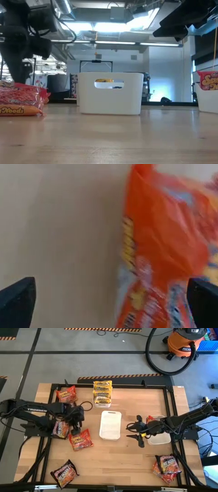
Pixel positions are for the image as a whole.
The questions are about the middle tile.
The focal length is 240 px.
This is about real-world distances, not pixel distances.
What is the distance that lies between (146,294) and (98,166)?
8.6cm

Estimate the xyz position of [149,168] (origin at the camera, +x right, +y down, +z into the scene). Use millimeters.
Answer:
(20, -40, 125)

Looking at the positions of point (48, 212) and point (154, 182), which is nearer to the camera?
point (154, 182)

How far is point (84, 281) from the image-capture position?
0.164m

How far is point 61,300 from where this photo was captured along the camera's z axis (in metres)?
0.159

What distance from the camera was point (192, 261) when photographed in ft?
0.417

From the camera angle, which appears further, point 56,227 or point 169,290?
point 56,227

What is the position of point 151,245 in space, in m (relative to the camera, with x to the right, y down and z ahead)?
(0.021, 0.000, 0.126)

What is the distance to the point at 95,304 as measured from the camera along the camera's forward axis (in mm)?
170

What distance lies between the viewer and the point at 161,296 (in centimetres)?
12.9

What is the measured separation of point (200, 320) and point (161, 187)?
2.57 inches

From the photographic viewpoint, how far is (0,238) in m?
0.138

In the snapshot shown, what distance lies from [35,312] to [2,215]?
66 millimetres

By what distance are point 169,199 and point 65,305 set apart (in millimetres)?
96

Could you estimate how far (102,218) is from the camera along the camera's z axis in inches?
6.41

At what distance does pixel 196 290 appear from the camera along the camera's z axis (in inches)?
4.03

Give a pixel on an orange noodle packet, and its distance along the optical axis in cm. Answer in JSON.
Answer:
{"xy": [174, 286], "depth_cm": 12.6}
